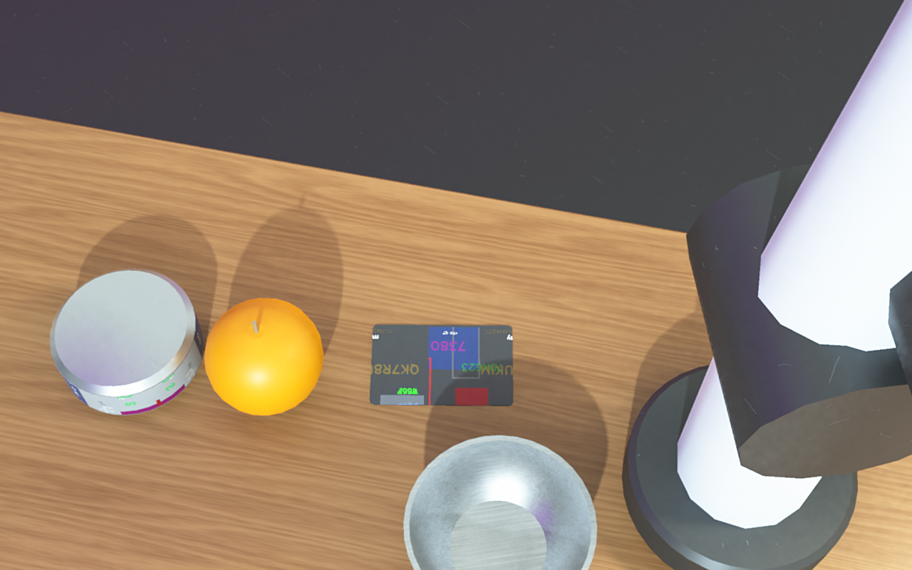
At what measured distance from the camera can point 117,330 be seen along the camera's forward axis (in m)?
0.711

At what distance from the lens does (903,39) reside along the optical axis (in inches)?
14.61

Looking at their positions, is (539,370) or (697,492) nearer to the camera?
(697,492)

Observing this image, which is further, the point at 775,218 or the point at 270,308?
the point at 270,308

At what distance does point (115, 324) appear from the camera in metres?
0.713

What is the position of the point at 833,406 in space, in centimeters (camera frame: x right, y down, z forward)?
(14.7, 4.7, 47.4)

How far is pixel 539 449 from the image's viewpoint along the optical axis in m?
0.669

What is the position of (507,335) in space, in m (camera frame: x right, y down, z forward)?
(0.032, 0.031, 0.748)

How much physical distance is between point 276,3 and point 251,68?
12.3 centimetres

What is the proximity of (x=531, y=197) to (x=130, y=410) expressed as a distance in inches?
37.27

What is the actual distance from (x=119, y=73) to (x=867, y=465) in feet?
4.532

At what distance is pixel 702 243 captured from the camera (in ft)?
1.759

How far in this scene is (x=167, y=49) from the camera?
5.640 feet

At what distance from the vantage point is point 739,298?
19.98 inches

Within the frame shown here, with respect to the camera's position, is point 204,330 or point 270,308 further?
point 204,330

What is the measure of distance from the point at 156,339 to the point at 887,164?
0.450 metres

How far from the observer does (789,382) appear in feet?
1.568
